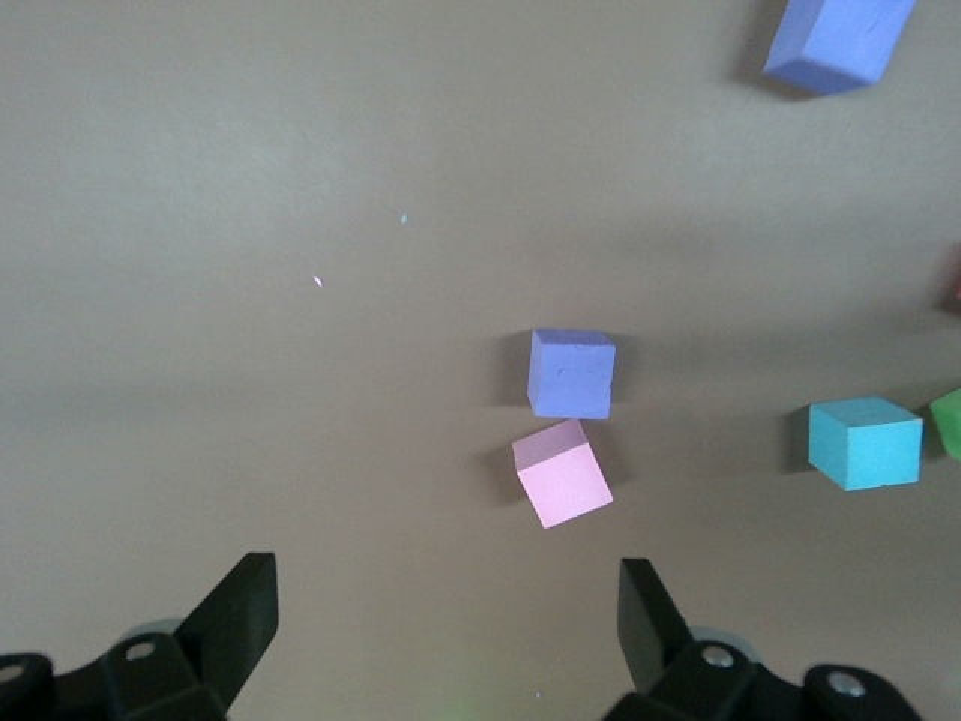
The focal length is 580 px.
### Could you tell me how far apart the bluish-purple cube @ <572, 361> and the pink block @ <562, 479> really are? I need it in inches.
Roughly 4.0 in in a straight line.

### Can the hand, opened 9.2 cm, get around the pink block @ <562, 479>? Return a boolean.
True

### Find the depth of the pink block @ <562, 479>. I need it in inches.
Maybe 18.9 in.

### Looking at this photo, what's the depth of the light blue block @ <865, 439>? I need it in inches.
Approximately 18.8 in.

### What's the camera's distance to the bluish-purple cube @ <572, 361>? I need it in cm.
Looks like 45.2 cm.

